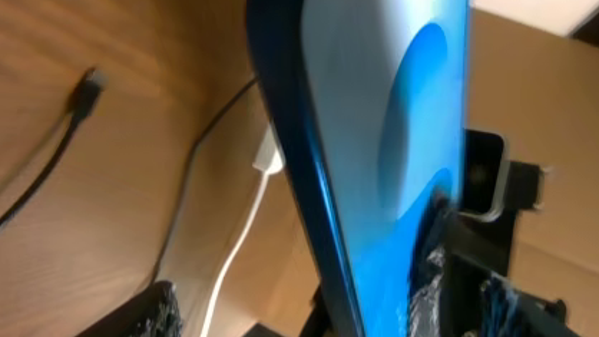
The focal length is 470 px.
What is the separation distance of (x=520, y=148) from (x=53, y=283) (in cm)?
82.9

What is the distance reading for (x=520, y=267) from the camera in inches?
34.97

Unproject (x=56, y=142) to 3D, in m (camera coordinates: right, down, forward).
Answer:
(-0.144, -0.016, 0.291)

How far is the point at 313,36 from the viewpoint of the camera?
0.196ft

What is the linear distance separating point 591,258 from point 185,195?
2.557 ft

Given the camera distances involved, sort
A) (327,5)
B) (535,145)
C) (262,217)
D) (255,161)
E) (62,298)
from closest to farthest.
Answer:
(327,5)
(62,298)
(255,161)
(262,217)
(535,145)

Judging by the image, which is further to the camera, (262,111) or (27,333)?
(262,111)

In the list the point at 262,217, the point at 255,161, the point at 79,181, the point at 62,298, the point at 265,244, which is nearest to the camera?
the point at 79,181

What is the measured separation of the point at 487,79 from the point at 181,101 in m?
0.719

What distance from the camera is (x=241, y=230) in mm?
676

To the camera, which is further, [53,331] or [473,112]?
[473,112]

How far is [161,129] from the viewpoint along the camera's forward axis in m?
0.386

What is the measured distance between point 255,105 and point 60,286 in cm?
27.2

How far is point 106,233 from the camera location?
37.9 centimetres

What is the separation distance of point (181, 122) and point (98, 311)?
176mm

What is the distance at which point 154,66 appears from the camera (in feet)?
1.127

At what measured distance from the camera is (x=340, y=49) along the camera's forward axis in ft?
0.218

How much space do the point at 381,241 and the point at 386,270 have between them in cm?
1.1

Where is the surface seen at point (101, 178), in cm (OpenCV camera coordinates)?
(-14.0, 0.7, 34.4)

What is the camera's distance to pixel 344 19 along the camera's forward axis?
0.214 feet

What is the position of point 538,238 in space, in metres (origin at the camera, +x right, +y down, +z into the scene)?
(0.468, 0.138, 0.878)

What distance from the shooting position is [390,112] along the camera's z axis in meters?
0.089

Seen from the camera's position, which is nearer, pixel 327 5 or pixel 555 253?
pixel 327 5
